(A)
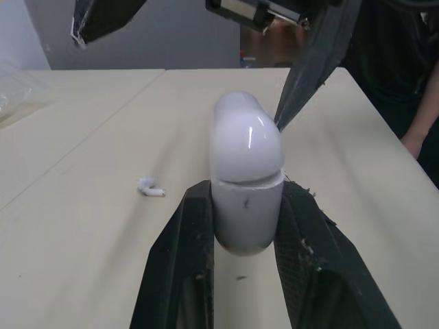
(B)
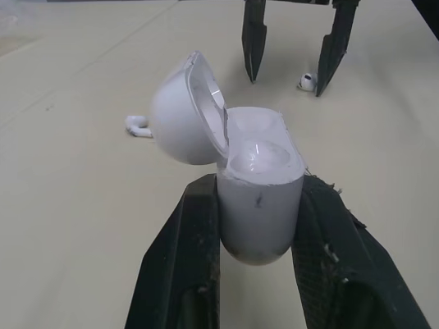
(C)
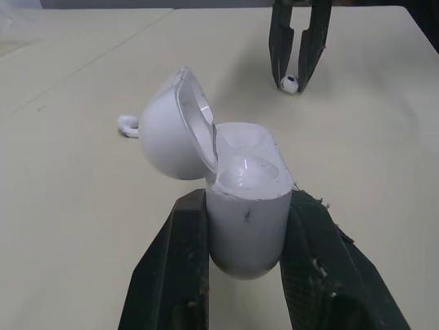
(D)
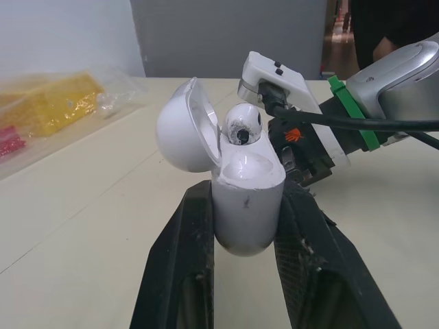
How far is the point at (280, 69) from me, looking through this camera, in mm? About 191 mm.
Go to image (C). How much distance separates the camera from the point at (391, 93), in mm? About 290 mm.
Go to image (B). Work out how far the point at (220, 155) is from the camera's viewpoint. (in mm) About 77 mm.
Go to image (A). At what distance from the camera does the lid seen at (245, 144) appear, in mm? About 66 mm.
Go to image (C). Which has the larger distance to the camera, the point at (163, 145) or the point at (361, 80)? The point at (361, 80).
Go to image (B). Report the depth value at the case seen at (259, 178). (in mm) About 70 mm.
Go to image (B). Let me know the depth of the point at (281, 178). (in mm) About 70 mm.
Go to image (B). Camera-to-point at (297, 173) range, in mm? About 72 mm.
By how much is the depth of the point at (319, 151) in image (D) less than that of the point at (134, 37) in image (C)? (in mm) 274 mm.
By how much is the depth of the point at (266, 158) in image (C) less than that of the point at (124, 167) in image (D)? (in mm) 270 mm.
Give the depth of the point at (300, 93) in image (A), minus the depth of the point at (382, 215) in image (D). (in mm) -126 mm.
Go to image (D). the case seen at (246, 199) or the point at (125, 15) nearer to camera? The case seen at (246, 199).
